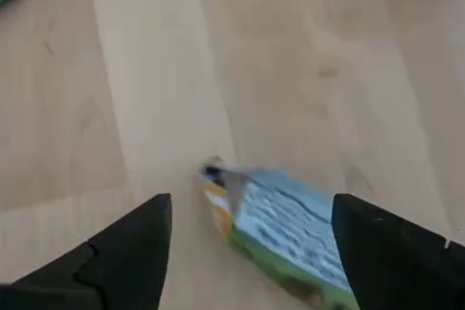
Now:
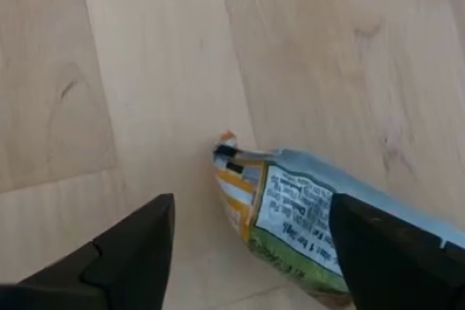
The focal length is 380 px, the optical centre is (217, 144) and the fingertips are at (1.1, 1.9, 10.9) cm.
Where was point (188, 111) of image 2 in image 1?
[182, 139]
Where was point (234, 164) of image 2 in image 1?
[219, 180]
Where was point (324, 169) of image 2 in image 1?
[292, 183]
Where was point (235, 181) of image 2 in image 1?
[220, 194]
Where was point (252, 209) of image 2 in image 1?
[234, 216]
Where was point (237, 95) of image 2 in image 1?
[222, 125]
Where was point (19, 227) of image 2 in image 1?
[46, 232]
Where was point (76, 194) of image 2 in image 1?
[93, 206]
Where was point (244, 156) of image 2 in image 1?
[228, 174]
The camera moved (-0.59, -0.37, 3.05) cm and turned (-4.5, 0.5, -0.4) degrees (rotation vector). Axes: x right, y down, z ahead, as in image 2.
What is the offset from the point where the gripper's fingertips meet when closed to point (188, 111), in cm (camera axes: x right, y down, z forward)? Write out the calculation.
Same point in image 1: (182, 139)
Lens distortion: small
Corrected for the turn = (182, 139) rotated by (4.5, -0.5, 0.4) degrees = (179, 109)
Parallax in x = 179 − 188 = -9 px, too small to triangulate
Depth by eye ≈ 13.0 cm
Right of the camera = (x − centre x) × depth / focal length = (188 − 217) × 13.0 / 380 = -1.0 cm
Down from the camera = (y − centre y) × depth / focal length = (111 − 144) × 13.0 / 380 = -1.1 cm
From the fingertips = (right, down, depth) − fingertips = (-1.0, -1.1, 13.0) − (1.1, 1.9, 10.9) = (-2.1, -3.0, 2.1) cm
Is that point where the fingertips would close? no
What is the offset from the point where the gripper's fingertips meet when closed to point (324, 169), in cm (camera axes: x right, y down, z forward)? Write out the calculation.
Same point in image 1: (292, 183)
Lens distortion: small
Corrected for the turn = (292, 183) rotated by (4.5, -0.5, 0.4) degrees = (288, 153)
Parallax in x = 288 − 324 = -36 px
Pixels from centre = 288 − 217 = 71 px
Depth = (focal length × move right − pixels from centre × move ahead) / parallax = (380 × (-0.59) − 71 × 3.05) / (-36) = (-224.2 − 216.55) / (-36) = -440.75 / (-36) = 12.2 cm
Right of the camera = (x − centre x) × depth / focal length = (324 − 217) × 12.2 / 380 = 3.4 cm
Down from the camera = (y − centre y) × depth / focal length = (169 − 144) × 12.2 / 380 = 0.8 cm
From the fingertips = (right, down, depth) − fingertips = (3.4, 0.8, 12.2) − (1.1, 1.9, 10.9) = (2.3, -1.1, 1.3) cm
Is that point where the fingertips would close? no
